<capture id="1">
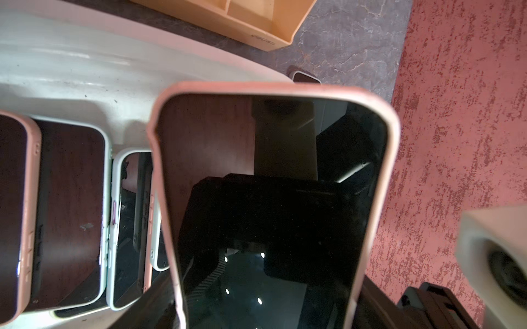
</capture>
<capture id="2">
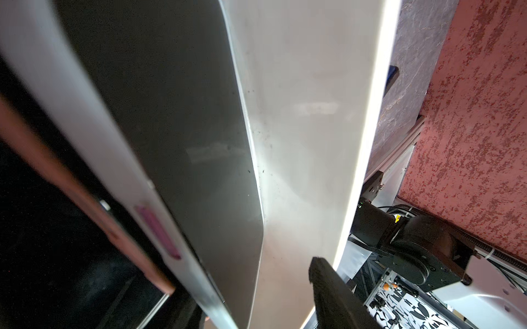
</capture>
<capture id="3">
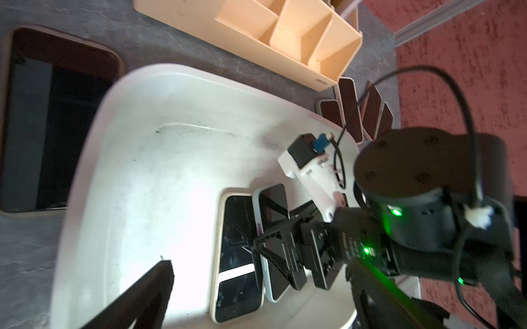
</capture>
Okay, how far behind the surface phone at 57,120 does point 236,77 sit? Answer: about 11.8 cm
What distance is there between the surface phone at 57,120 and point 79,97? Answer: about 2.5 cm
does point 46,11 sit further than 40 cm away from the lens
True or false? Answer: false
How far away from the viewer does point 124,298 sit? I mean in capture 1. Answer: about 18.1 cm
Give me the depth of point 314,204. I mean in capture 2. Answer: about 10.6 cm
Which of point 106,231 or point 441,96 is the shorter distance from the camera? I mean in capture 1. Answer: point 106,231
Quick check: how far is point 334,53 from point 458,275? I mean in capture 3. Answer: about 36.1 cm
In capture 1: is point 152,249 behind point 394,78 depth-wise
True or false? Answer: false
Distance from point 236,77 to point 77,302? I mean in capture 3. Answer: about 27.7 cm
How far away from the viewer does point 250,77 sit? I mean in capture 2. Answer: about 9.2 cm
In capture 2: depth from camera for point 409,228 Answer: about 26.8 cm
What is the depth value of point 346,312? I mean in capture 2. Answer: about 6.1 cm
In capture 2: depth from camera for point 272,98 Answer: about 9.0 cm
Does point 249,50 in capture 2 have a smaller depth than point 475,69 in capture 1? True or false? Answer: true
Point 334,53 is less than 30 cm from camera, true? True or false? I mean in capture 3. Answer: false
